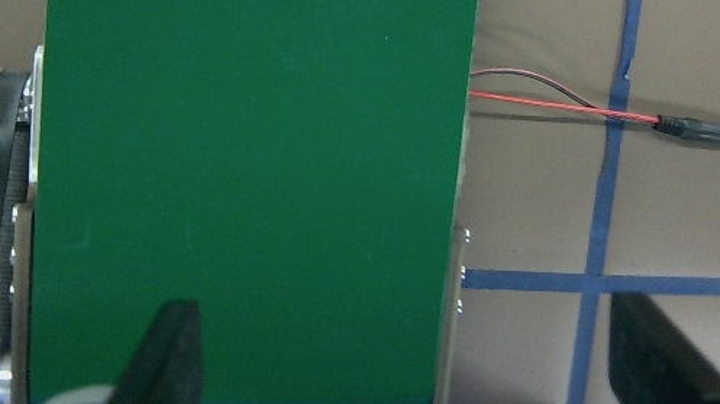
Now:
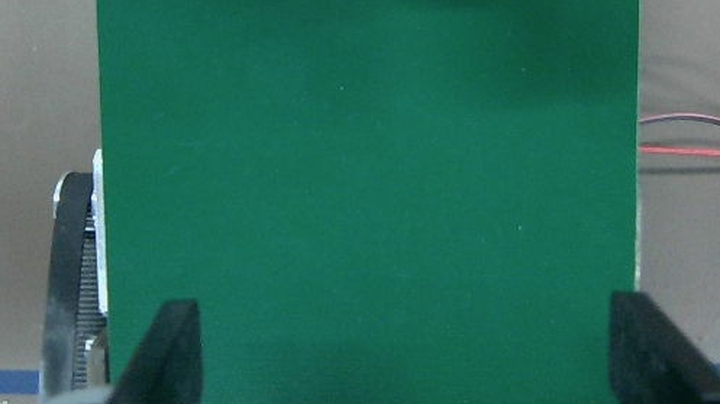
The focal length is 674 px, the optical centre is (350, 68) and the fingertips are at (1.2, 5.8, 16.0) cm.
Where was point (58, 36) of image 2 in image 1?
out of view
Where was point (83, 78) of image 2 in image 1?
out of view
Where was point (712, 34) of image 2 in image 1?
[545, 10]
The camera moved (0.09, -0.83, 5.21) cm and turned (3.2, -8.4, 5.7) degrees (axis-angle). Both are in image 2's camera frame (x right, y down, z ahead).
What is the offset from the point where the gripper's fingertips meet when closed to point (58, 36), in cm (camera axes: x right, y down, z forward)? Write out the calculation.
Match in image 1: out of view, so can't triangulate
Depth by eye ≈ 25.8 cm
Right of the camera = (x - centre x) · depth / focal length = (58 - 350) · 25.8 / 674 = -11.2 cm
Down from the camera = (y - centre y) · depth / focal length = (36 - 68) · 25.8 / 674 = -1.2 cm
Offset = (right, down, depth) - fingertips = (-11.2, -1.2, 25.8) - (1.2, 5.8, 16.0) = (-12.4, -7.0, 9.8) cm
Between the fingers? no
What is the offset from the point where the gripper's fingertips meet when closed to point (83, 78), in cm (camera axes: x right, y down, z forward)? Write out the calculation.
Match in image 1: out of view, so can't triangulate
Depth by eye ≈ 25.9 cm
Right of the camera = (x - centre x) · depth / focal length = (83 - 350) · 25.9 / 674 = -10.3 cm
Down from the camera = (y - centre y) · depth / focal length = (78 - 68) · 25.9 / 674 = 0.4 cm
Offset = (right, down, depth) - fingertips = (-10.3, 0.4, 25.9) - (1.2, 5.8, 16.0) = (-11.5, -5.4, 9.9) cm
Between the fingers? no
